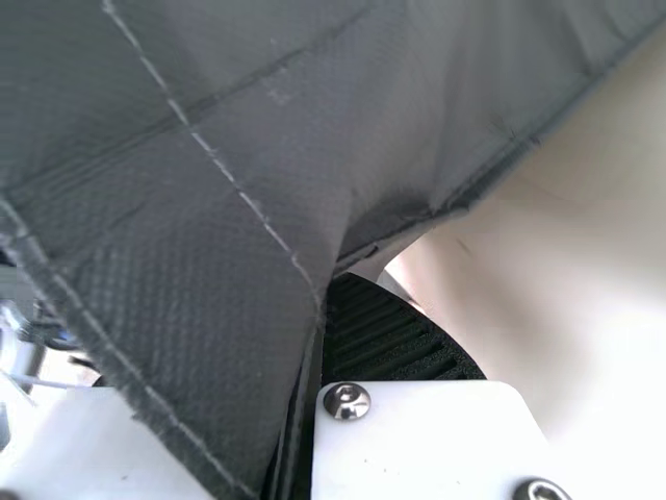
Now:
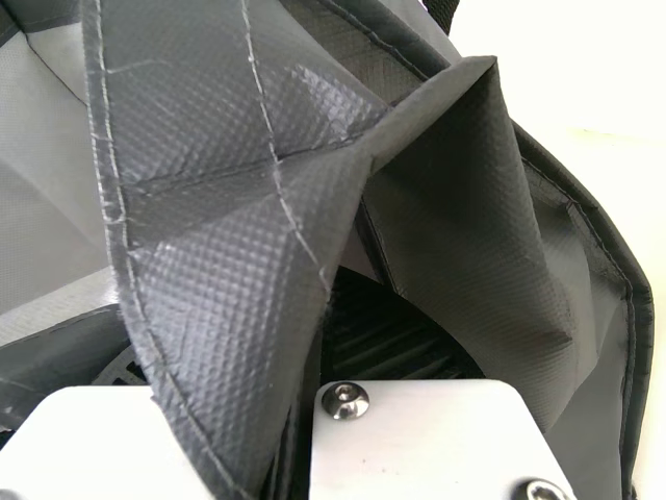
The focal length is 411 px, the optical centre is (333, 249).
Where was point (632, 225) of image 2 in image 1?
out of view
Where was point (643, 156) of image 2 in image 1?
out of view
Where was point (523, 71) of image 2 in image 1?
out of view
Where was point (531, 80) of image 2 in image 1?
out of view
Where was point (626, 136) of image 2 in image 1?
out of view
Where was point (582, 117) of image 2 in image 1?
out of view
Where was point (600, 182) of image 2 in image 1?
out of view
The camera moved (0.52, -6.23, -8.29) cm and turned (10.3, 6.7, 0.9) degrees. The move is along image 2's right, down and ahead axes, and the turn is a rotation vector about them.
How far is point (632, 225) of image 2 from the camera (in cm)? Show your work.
In image 1: out of view, so can't triangulate
Estimated depth ≈ 34.6 cm
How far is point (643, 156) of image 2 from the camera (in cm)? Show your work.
In image 1: out of view, so can't triangulate
Estimated depth ≈ 37.0 cm
